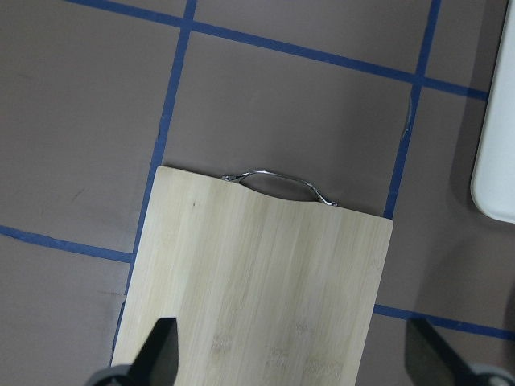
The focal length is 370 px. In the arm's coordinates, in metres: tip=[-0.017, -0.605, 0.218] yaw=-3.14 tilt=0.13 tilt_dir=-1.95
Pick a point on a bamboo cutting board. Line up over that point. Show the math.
Bamboo cutting board: at (267, 281)
Where the gripper would land: (263, 254)
Error right in the image ≈ 0.004 m
Error up in the image ≈ -0.026 m
Image right, in the arm's axes = (cos(yaw), sin(yaw)) = (cos(-3.14), sin(-3.14)) = (-1.000, -0.002)
Image up, in the arm's axes = (-sin(yaw), cos(yaw)) = (0.002, -1.000)
Move = error right × image right + error up × image up = 0.004 × (-1.000, -0.002) + (-0.026) × (0.002, -1.000) = (-0.004, 0.026) m
Target = tip + move = (-0.017, -0.605) + (-0.004, 0.026) = (-0.021, -0.579) m
Distance to move = √((-0.004)² + 0.026²) = 0.026 m
Lined up already (within 0.02 m)? 0.026 ≥ 0.02, so no
